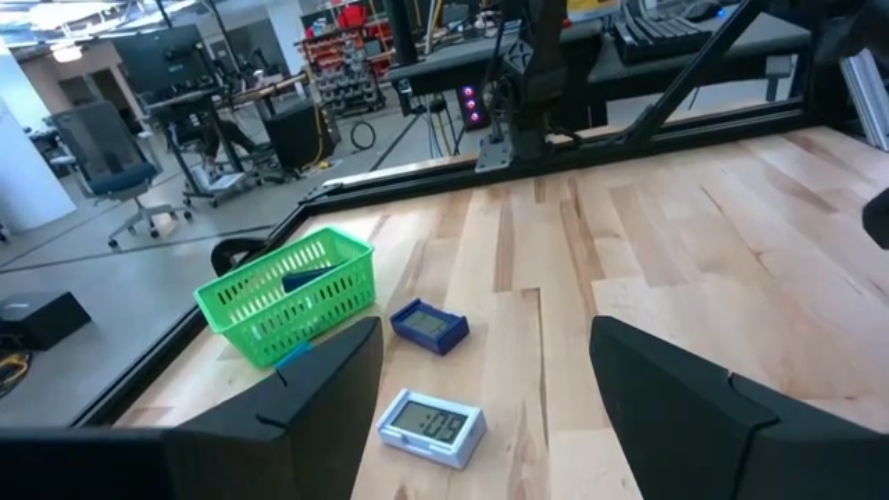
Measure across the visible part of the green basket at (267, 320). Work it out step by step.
Actual size ~ 14.1 cm
Edge pixels: (220, 334), (371, 254)
Size in the image = sqrt((371 - 220)**2 + (334 - 254)**2) = 171 px
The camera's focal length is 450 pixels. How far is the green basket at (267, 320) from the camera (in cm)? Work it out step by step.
Distance from the camera = focal length * actual size / size in the image = 450 * 14.1 / 171 = 37.1 cm
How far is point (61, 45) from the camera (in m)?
4.259
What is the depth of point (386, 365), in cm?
35.1
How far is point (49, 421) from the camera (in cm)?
191.9
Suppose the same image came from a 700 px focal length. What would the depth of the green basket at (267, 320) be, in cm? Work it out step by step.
Distance from the camera = focal length * actual size / size in the image = 700 * 14.1 / 171 = 57.7 cm
